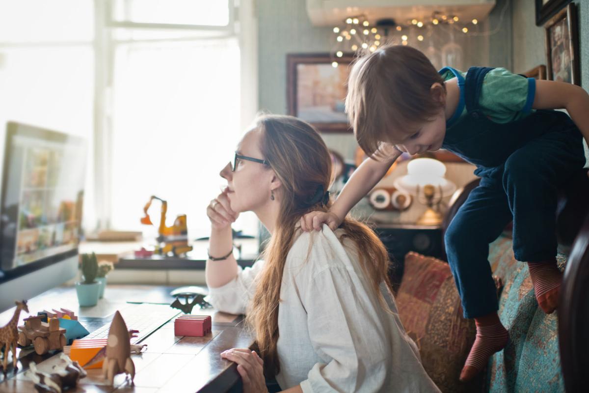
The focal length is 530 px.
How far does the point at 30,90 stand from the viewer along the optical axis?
3586 mm

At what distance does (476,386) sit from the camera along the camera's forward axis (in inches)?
64.6

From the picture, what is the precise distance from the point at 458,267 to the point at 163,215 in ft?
5.33

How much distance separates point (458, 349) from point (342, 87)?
1788 mm

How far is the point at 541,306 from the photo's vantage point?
3.84 feet

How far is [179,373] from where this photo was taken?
3.37 ft

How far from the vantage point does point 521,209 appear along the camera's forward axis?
1181 millimetres

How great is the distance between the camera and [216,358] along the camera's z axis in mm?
1132

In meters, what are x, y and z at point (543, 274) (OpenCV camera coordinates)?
(0.55, 0.17, 1.17)

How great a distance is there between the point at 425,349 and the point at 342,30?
6.27ft

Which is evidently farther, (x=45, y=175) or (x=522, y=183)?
(x=45, y=175)

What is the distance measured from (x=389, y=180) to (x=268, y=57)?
101 centimetres

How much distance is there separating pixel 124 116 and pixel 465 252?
2.74m

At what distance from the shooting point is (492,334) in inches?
54.5

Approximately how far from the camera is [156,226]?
2.93m

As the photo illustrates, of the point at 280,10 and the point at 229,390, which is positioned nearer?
the point at 229,390

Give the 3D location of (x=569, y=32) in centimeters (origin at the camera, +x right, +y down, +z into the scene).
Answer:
(87, -52, 167)

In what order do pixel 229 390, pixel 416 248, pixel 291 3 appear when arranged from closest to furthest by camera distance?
pixel 229 390, pixel 416 248, pixel 291 3

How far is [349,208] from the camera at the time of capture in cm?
140

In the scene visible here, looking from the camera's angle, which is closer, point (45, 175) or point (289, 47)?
point (45, 175)

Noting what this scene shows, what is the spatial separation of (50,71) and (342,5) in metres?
2.09

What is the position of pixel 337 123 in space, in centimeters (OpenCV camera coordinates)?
(25, -42, 306)

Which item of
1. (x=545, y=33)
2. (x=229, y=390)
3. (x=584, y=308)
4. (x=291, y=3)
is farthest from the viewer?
(x=291, y=3)
